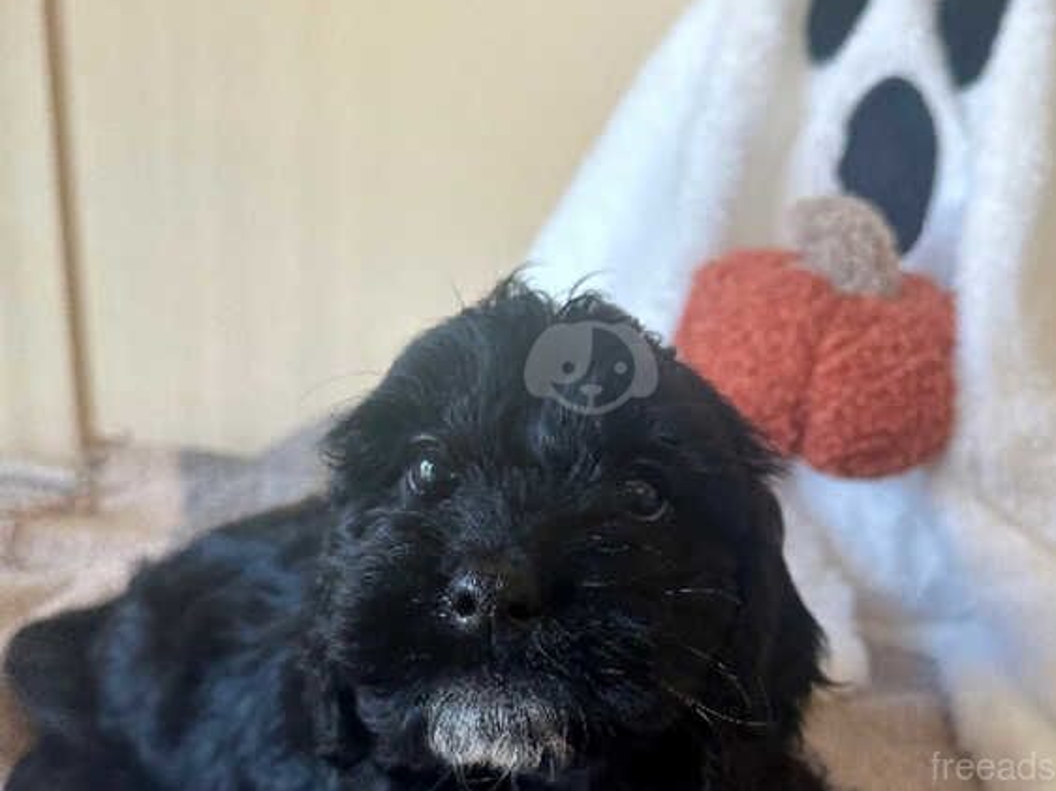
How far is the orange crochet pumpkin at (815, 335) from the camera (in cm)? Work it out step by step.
Endpoints: (841, 195), (841, 478)
Real size ≈ 10.1 cm
Size in pixels = 478 − 195 = 283 px
Focal length ≈ 960 px
Depth = focal length × real size ÷ size in pixels = 960 × 10.1 ÷ 283 = 34.3 cm
